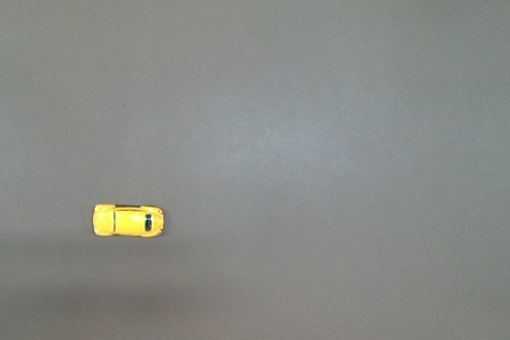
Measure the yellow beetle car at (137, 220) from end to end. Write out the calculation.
True size ≈ 10.2 cm
Opposite edges: (93, 219), (163, 222)
Apparent size = √((163 − 93)² + (222 − 219)²) = 70 px
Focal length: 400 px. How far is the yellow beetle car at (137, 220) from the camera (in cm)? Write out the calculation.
Distance = focal length × true size / apparent size = 400 × 10.2 / 70 = 58.3 cm
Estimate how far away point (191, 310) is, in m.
0.625
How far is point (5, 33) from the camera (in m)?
0.581
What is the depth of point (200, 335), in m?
0.629
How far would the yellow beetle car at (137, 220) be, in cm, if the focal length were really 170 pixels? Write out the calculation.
Distance = focal length × true size / apparent size = 170 × 10.2 / 70 = 24.8 cm
